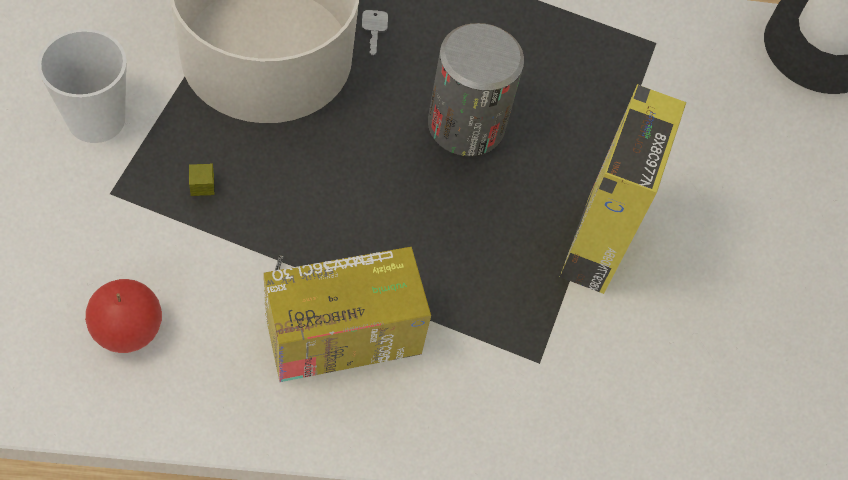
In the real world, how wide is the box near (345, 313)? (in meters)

0.125 meters

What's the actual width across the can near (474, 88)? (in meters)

0.070 meters

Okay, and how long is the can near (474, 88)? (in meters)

0.124 meters

